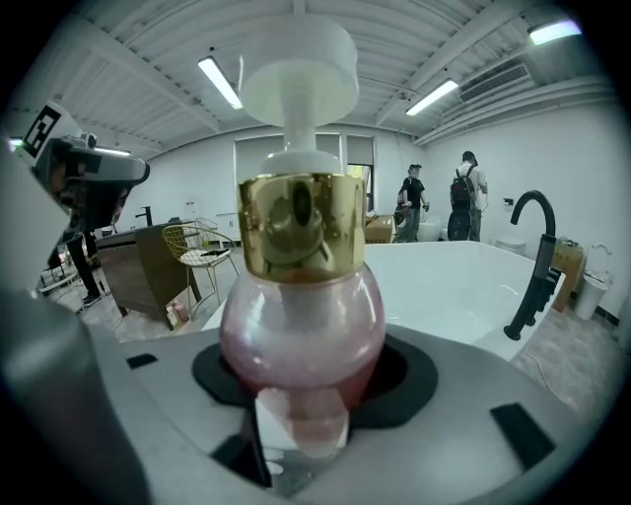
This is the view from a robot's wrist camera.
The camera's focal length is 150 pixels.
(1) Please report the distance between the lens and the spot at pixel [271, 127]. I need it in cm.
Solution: Approximately 276.3 cm.
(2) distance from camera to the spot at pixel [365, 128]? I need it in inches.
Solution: Approximately 111.1 in.
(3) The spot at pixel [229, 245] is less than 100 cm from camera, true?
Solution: No.
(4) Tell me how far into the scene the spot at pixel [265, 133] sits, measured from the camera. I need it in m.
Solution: Approximately 2.800 m.
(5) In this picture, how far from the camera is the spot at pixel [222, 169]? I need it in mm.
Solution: Approximately 2957 mm.
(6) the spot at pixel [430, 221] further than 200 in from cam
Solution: No.
